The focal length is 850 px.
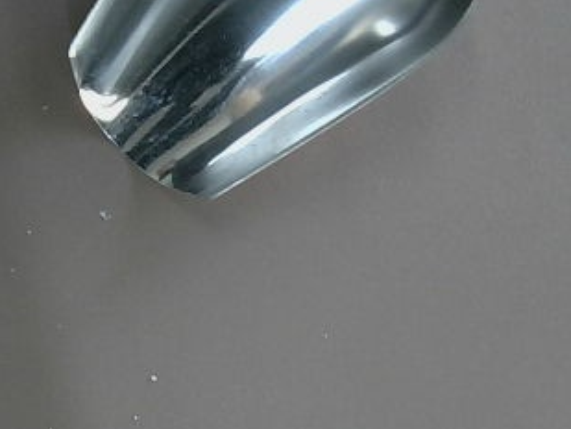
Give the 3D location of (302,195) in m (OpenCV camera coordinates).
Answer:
(0.006, -0.007, 0.307)

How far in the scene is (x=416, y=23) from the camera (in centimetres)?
27.8

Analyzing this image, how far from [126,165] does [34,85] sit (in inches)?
1.67

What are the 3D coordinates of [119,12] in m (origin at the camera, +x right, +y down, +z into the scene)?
(-0.054, -0.066, 0.277)

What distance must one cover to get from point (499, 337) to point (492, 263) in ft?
0.09

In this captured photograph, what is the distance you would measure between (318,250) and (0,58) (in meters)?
0.13

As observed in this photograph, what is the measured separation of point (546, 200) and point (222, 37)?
13.1cm

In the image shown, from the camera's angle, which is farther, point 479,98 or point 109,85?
point 479,98

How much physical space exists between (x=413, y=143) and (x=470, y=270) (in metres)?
0.05

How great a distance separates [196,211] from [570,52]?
144mm

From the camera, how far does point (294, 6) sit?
0.913ft

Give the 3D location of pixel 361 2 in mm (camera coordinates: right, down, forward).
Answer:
(24, -68, 279)

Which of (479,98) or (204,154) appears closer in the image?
(204,154)

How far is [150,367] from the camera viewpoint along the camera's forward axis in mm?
308

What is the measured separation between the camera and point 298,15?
27.9 centimetres

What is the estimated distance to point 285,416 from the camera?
0.31 m

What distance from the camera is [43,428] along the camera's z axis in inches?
12.04

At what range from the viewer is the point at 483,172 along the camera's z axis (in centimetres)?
31.3

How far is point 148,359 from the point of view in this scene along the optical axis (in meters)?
0.31

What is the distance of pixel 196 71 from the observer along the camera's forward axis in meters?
0.28
